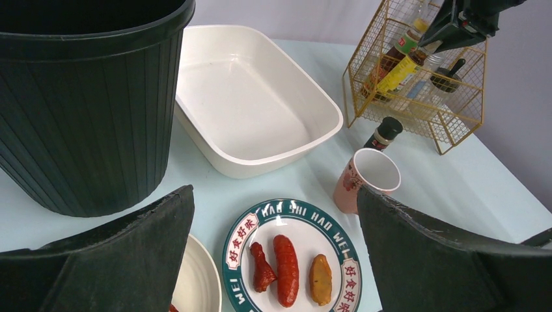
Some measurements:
The left-right offset of the pale plate at (288,217) with respect to the end effector is two centimetres to the right.
The pale plate at (288,217) has a depth from the camera of forty-four centimetres.
